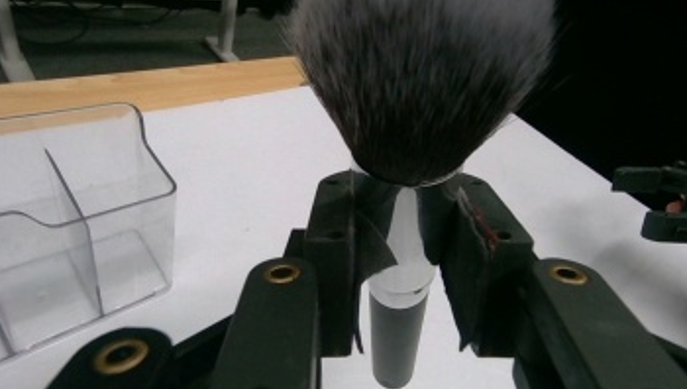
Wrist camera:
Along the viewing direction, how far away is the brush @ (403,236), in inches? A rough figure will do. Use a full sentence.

The z-distance from the camera to the brush @ (403,236) is 4 inches.

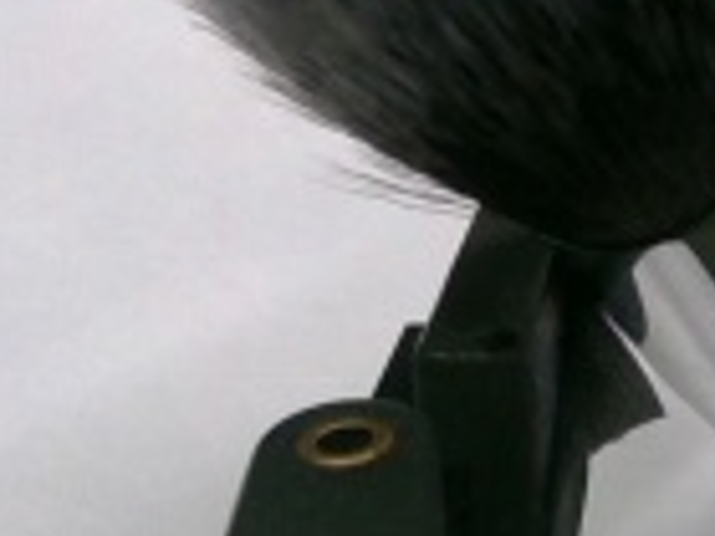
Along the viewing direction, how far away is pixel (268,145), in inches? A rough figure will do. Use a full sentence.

The z-distance from the camera to pixel (268,145) is 11 inches.

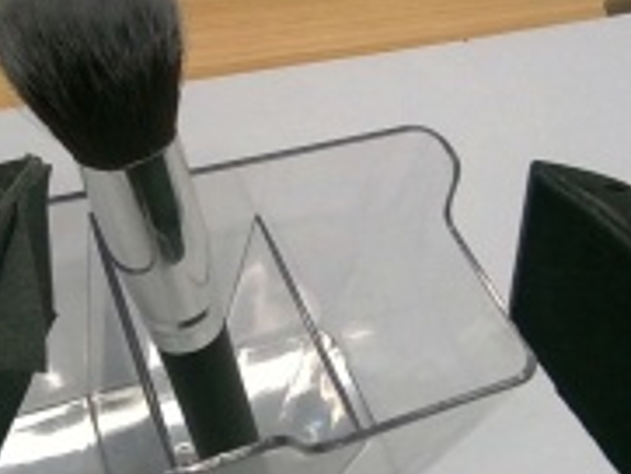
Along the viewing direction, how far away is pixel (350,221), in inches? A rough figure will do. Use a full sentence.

The z-distance from the camera to pixel (350,221) is 8 inches.

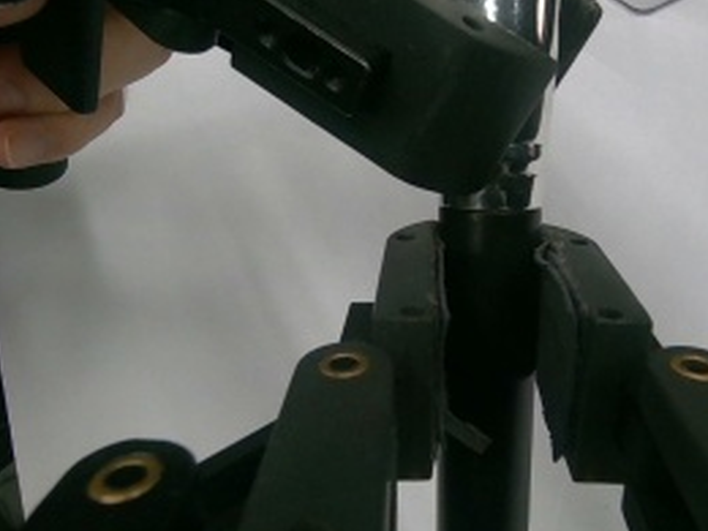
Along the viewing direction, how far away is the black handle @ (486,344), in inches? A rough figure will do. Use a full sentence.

The z-distance from the camera to the black handle @ (486,344) is 3 inches.

